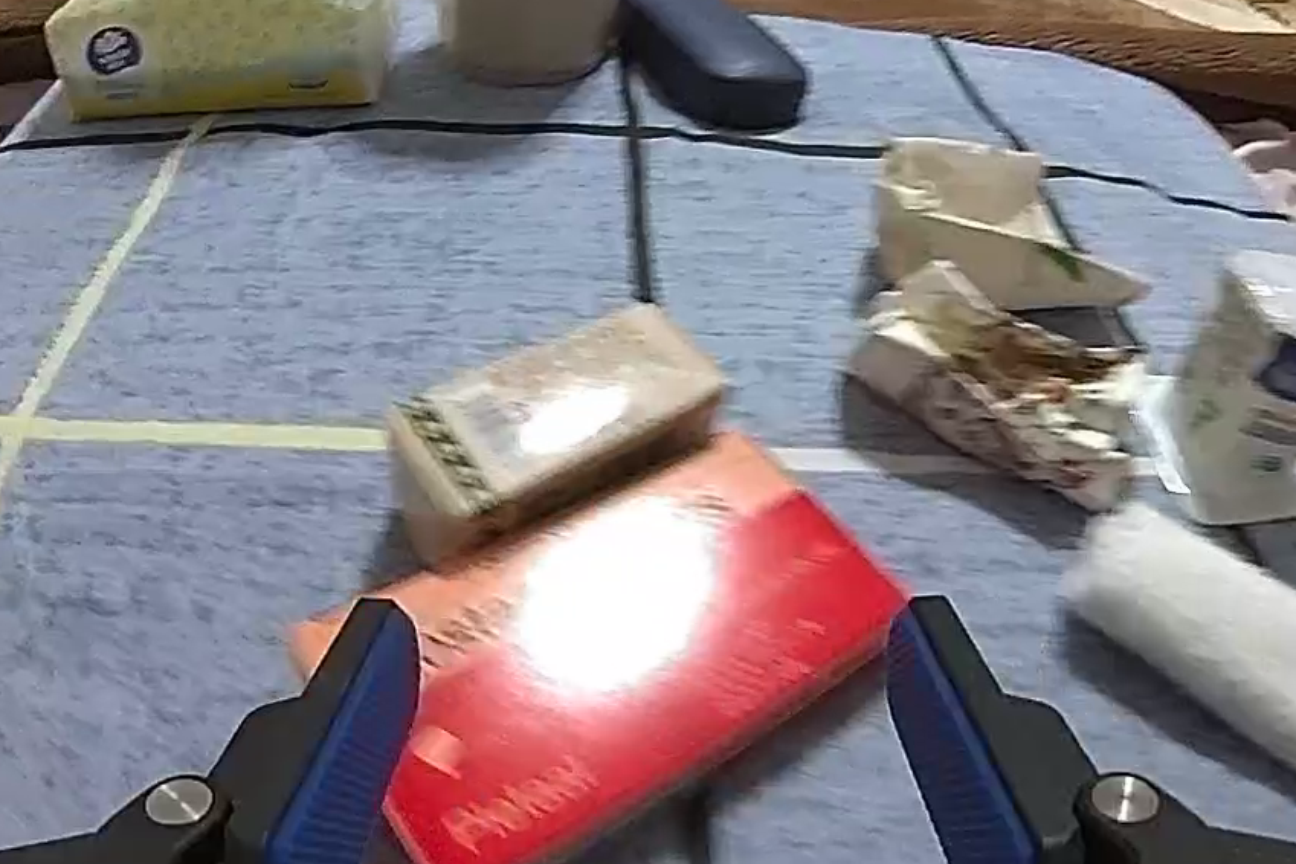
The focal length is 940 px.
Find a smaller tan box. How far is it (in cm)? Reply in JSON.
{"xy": [556, 431], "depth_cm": 18.9}
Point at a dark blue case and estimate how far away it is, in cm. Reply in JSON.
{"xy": [713, 41], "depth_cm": 36.9}
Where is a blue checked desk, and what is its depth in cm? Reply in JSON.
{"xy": [214, 277], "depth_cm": 25.9}
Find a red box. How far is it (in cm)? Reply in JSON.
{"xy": [626, 673], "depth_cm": 16.4}
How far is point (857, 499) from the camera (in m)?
0.224
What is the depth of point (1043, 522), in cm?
22.5
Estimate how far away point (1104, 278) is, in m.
0.272
